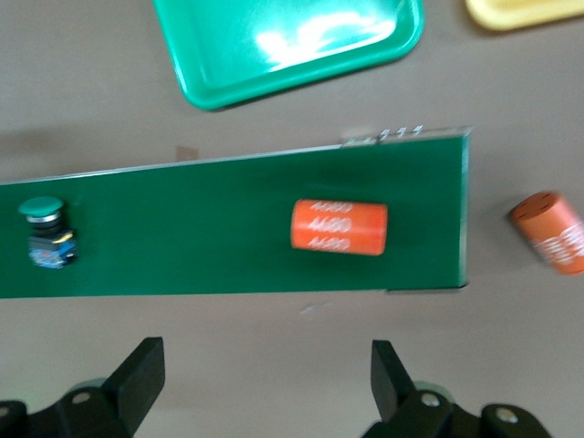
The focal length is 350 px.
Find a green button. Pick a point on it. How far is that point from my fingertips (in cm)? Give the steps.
Where the fingertips would meet: at (271, 349), depth: about 16.4 cm
Green button: at (46, 205), depth: about 39.5 cm
Ahead = object depth - fingertip depth = 39.5 - 16.4 = 23.1 cm
Right of the fingertips: about -26.9 cm
Down from the fingertips: about -7.6 cm
Distance = sqrt(ahead^2 + right^2 + down^2) = sqrt(23.1^2 + (-26.9)^2 + (-7.6)^2) = 36.3 cm
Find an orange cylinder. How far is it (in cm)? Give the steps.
Position in the image: (325, 225)
Edges: (292, 223), (386, 230)
Size in pixels = sqrt((386 - 292)^2 + (230 - 223)^2) = 94 px
True size: about 8.4 cm
Depth = focal length * true size / size in pixels = 350 * 8.4 / 94 = 31.3 cm
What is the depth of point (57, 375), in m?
0.601
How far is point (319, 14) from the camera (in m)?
0.355
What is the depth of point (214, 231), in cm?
37.8
